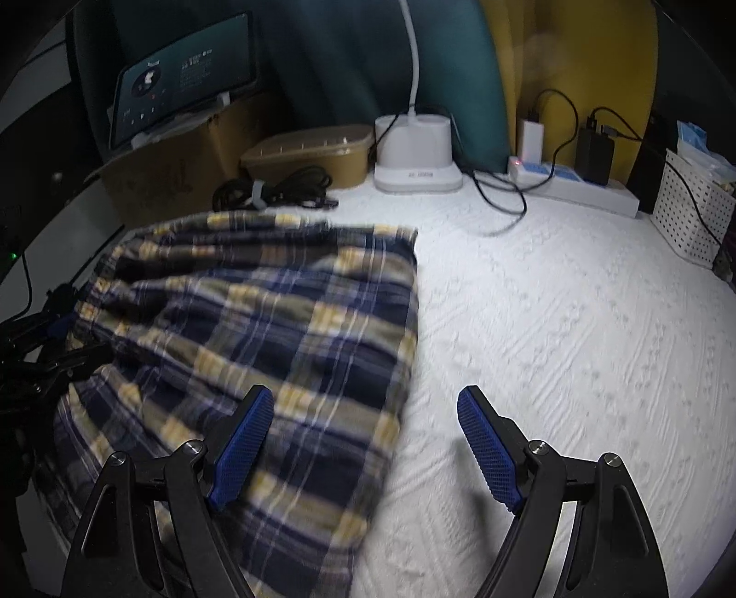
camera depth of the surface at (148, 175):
10 in.
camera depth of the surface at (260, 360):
5 in.
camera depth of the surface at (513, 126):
10 in.
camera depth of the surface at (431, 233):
9 in.
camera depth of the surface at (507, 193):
10 in.
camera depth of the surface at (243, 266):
6 in.
